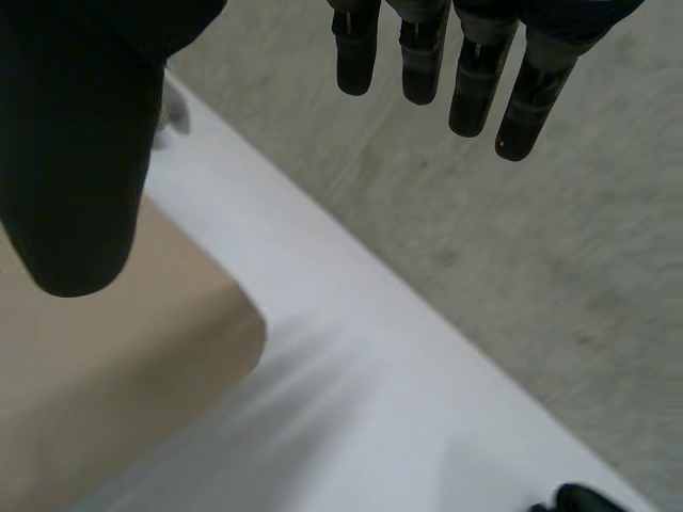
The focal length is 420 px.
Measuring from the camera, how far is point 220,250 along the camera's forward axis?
391 millimetres

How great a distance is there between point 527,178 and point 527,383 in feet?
0.919

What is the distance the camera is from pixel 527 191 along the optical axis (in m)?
0.551

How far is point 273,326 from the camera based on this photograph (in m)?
0.350

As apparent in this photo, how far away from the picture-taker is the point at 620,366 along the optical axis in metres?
0.527

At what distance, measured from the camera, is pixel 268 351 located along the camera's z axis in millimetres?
322

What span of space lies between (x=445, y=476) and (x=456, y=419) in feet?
0.273

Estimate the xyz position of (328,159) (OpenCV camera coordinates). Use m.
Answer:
(-0.016, -0.149, 0.672)

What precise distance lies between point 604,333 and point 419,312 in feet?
0.764

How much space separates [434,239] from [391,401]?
0.999ft

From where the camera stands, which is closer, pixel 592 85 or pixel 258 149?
pixel 592 85

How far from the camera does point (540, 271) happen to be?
555 millimetres

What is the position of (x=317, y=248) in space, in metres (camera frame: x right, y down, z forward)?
(-0.026, -0.006, 0.535)

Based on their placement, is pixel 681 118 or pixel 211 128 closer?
pixel 681 118

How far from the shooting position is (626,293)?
51.5 cm

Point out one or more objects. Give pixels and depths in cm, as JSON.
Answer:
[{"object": "table", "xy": [374, 405], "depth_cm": 34.6}]

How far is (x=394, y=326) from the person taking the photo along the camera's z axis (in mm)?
489

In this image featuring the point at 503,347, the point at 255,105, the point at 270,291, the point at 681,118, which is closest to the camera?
the point at 270,291
